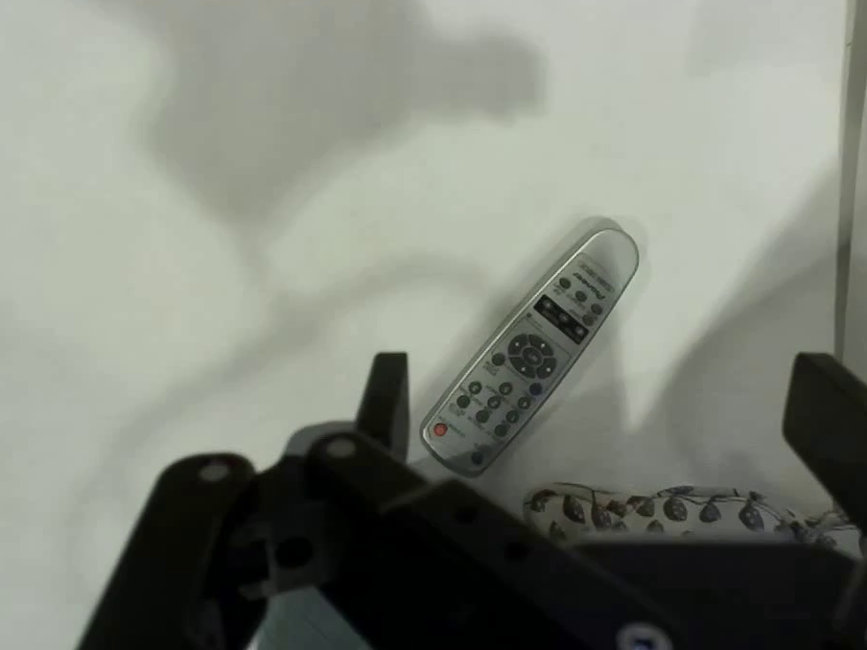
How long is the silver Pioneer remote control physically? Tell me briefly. Roughly 6.6 inches.
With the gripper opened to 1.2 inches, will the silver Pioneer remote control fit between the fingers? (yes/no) no
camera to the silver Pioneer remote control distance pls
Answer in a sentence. I'd say 15.6 inches.
